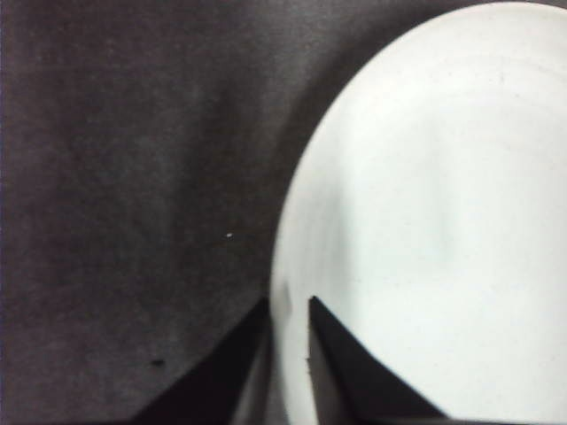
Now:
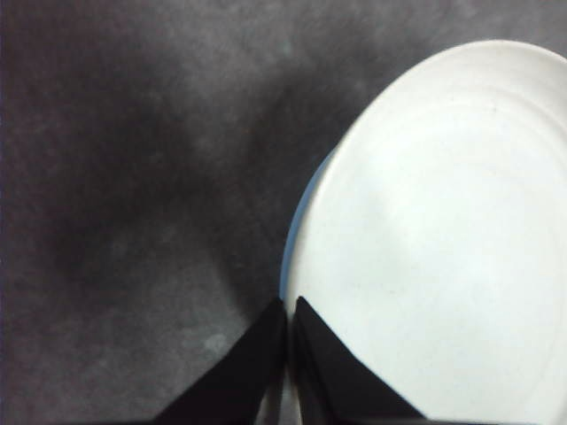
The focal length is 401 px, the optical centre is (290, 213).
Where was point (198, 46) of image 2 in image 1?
out of view
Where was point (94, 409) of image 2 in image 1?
out of view
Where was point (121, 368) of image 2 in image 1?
out of view
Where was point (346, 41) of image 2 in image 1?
out of view
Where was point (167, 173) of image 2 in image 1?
out of view
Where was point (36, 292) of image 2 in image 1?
out of view
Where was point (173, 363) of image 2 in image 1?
out of view
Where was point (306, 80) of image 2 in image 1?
out of view
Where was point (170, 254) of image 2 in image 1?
out of view
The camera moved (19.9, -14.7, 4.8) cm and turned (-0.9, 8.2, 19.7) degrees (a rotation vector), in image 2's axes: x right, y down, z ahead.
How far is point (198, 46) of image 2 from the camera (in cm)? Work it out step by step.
Same point in image 1: out of view, so can't triangulate
Depth by eye: about 19.6 cm
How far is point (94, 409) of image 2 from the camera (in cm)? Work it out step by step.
Same point in image 1: out of view, so can't triangulate
Depth by eye: about 15.8 cm
